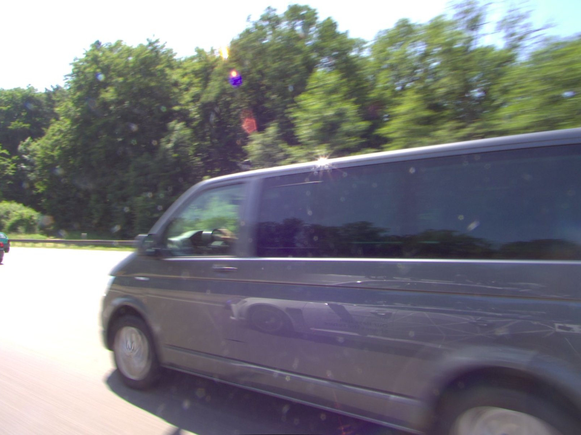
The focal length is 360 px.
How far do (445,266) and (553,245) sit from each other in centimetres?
49

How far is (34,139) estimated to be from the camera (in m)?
64.7

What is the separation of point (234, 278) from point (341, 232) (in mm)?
917

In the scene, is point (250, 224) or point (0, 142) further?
point (0, 142)

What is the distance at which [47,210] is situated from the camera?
5986cm

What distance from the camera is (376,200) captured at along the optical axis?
220 cm

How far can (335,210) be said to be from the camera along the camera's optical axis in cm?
244

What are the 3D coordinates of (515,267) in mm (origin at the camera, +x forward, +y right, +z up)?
(1777, 1100, -236)

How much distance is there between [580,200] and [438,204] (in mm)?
612

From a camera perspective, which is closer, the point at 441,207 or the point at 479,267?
the point at 479,267

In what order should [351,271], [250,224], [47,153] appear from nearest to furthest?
[351,271]
[250,224]
[47,153]

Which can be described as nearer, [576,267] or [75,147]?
[576,267]

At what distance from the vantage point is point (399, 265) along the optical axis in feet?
6.62

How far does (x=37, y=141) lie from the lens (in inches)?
2531

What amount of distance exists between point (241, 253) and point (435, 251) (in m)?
1.31

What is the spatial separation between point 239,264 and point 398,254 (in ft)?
3.69

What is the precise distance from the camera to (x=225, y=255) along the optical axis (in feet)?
8.12

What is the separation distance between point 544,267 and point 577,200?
0.33 metres

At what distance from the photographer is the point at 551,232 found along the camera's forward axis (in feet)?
5.87

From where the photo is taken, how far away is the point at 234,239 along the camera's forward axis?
246 cm

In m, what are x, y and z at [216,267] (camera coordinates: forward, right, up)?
(2.78, -0.59, -0.38)

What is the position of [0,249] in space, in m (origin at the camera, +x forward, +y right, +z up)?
(14.62, -12.23, -1.32)

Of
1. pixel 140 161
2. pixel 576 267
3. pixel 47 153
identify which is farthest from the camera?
pixel 47 153
